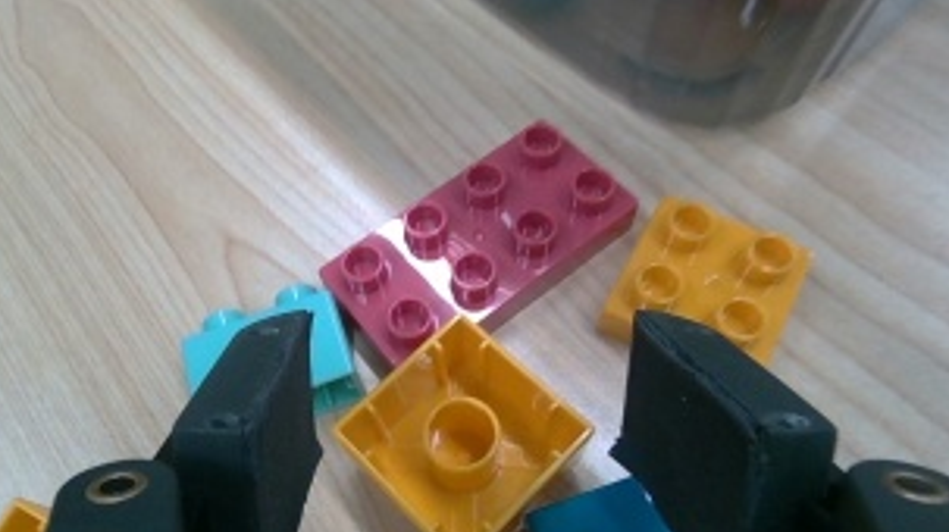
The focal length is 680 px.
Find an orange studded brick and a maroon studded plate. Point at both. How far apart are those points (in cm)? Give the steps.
Orange studded brick: pixel (706, 276), depth ≈ 13.6 cm
Maroon studded plate: pixel (480, 242), depth ≈ 14.3 cm
Offset across the image ≈ 4.5 cm
Depth offset = 14.3 - 13.6 = 0.7 cm
Total distance = √(offset across the image² + depth offset²) = √(4.5² + 0.7²) = 4.6 cm
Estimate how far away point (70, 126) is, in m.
0.185
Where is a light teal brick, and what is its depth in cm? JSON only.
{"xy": [330, 348], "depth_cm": 12.9}
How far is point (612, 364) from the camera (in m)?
0.139
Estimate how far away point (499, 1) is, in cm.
18.2
